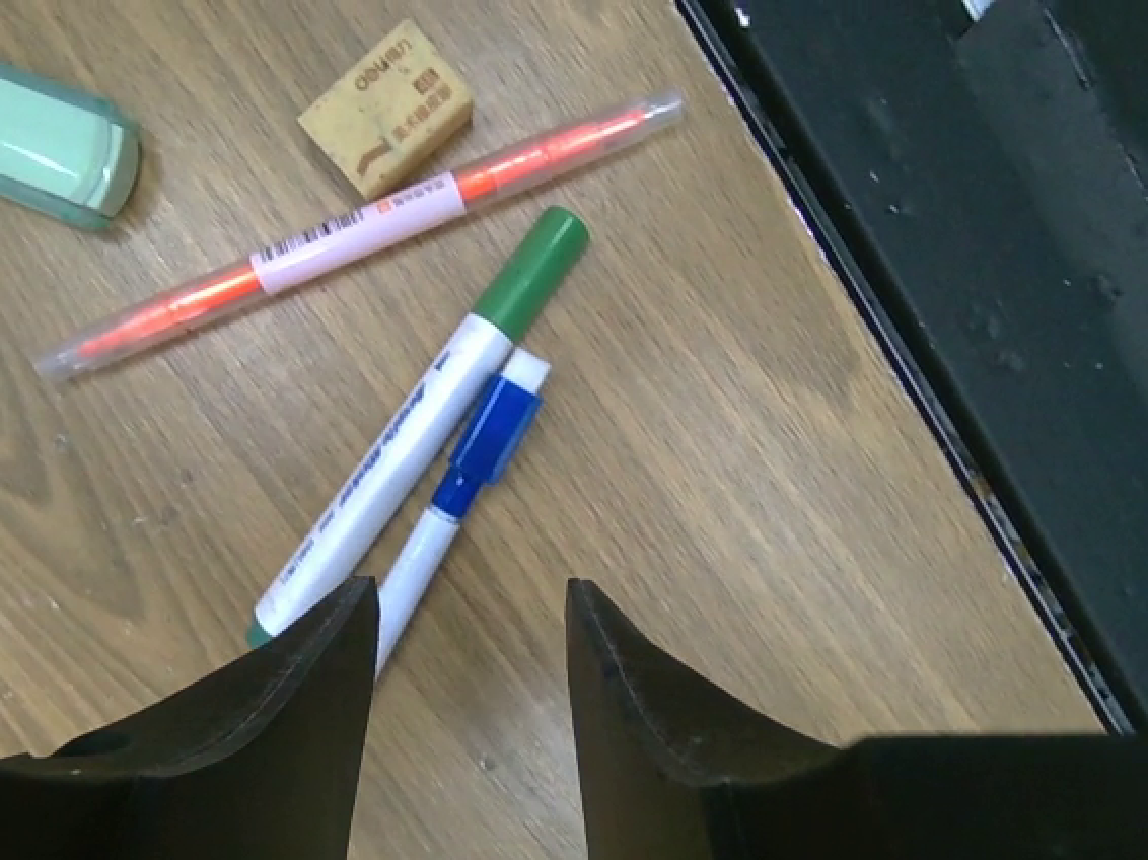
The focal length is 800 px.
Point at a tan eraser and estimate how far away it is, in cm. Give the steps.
Pixel: (386, 108)
Edge pixels: (335, 165), (445, 63)
Apparent span = √((445 − 335)² + (165 − 63)²) = 150 px
Physical span ≈ 3.2 cm
Distance from the camera = focal length × physical span / apparent span = 800 × 3.2 / 150 = 17.1 cm
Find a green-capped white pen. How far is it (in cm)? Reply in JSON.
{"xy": [418, 416], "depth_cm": 17.9}
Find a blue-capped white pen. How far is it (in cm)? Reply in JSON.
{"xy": [459, 477], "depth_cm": 18.0}
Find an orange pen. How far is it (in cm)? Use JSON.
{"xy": [357, 232], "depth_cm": 17.4}
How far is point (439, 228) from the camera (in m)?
0.184
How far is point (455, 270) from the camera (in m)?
0.185
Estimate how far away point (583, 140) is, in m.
0.178
